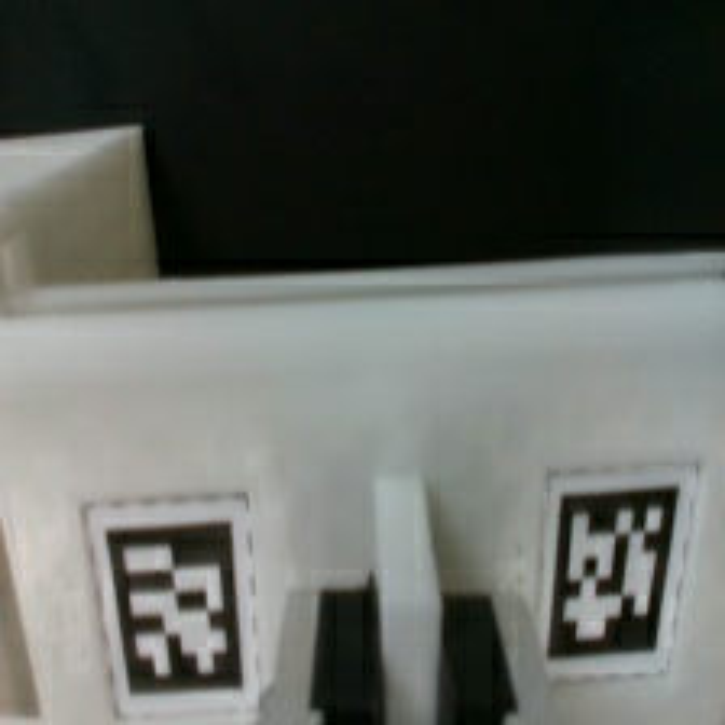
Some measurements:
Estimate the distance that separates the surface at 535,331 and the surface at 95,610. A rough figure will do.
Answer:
10 centimeters
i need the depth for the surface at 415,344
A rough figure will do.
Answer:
10 centimeters
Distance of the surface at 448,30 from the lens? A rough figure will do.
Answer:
12 centimeters
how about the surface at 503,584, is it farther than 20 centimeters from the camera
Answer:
Nope
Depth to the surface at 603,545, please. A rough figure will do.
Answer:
11 centimeters
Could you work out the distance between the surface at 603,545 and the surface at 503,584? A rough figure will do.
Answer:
2 centimeters
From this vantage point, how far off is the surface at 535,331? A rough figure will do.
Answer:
10 centimeters
